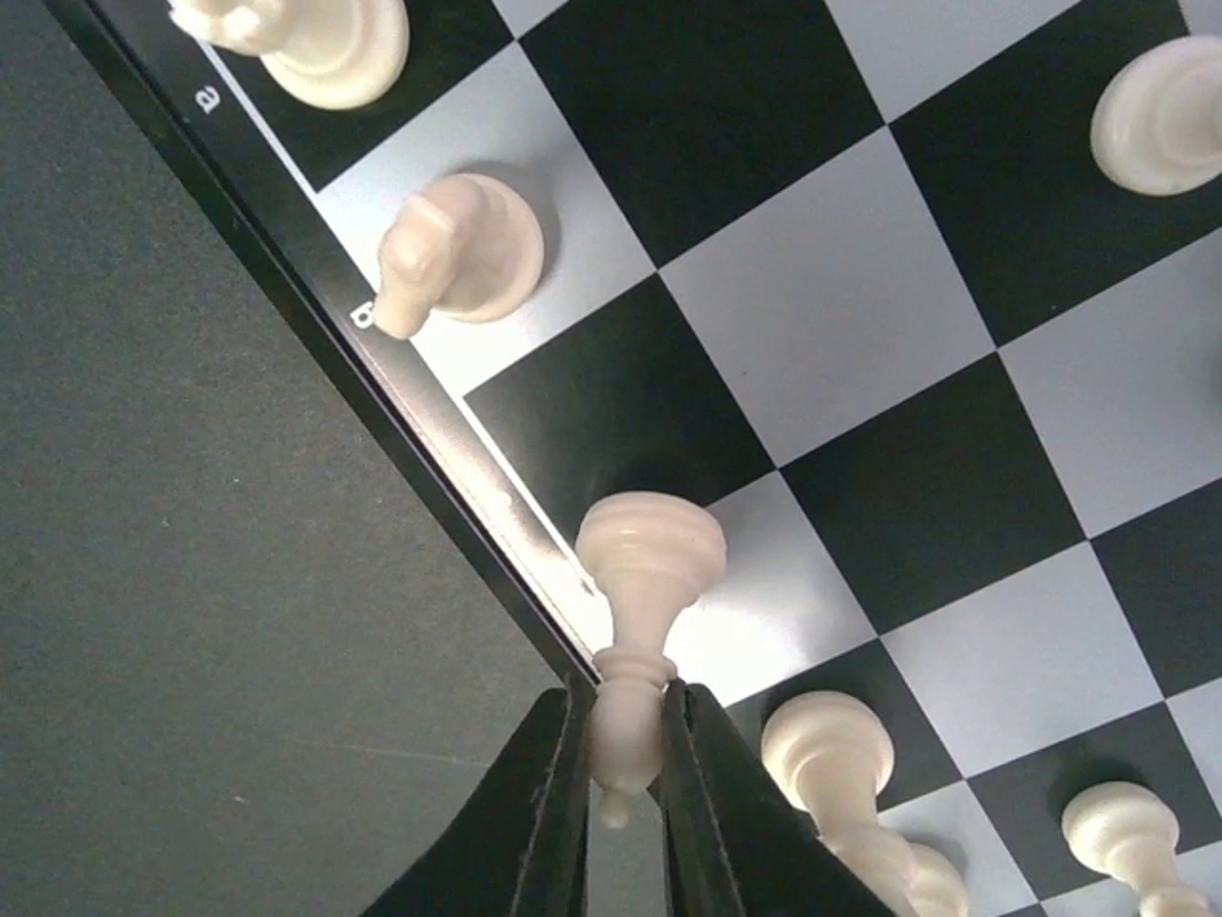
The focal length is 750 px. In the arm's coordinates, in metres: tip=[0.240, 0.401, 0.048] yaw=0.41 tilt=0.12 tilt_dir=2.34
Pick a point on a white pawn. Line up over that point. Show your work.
White pawn: pixel (1121, 831)
Going straight down, the gripper lands at: (624, 720)
Offset right in the image ≈ 0.075 m
Offset up in the image ≈ -0.030 m
Image right, in the arm's axes = (cos(yaw), sin(yaw)) = (cos(0.41), sin(0.41)) = (0.917, 0.399)
Image up, in the arm's axes = (-sin(yaw), cos(yaw)) = (-0.399, 0.917)
Move = offset right × image right + offset up × image up = 0.075 × (0.917, 0.399) + (-0.030) × (-0.399, 0.917) = (0.081, 0.002) m
Goal = tip + move = (0.240, 0.401) + (0.081, 0.002) = (0.321, 0.403) m
Length of the move = √(0.081² + 0.002²) = 0.081 m
Lined up already (within 0.02 m)? 0.081 ≥ 0.02, so no
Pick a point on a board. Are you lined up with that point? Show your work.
Board: pixel (854, 310)
Going straight down, the gripper lands at: (624, 720)
Offset right in the image ≈ 0.029 m
Offset up in the image ≈ 0.049 m
Image right, in the arm's axes = (cos(yaw), sin(yaw)) = (cos(0.41), sin(0.41)) = (0.917, 0.399)
Image up, in the arm's axes = (-sin(yaw), cos(yaw)) = (-0.399, 0.917)
Move = offset right × image right + offset up × image up = 0.029 × (0.917, 0.399) + 0.049 × (-0.399, 0.917) = (0.007, 0.057) m
Goal = tip + move = (0.240, 0.401) + (0.007, 0.057) = (0.247, 0.458) m
Length of the move = √(0.007² + 0.057²) = 0.057 m
Lined up (within 0.02 m)? 0.057 ≥ 0.02, so no
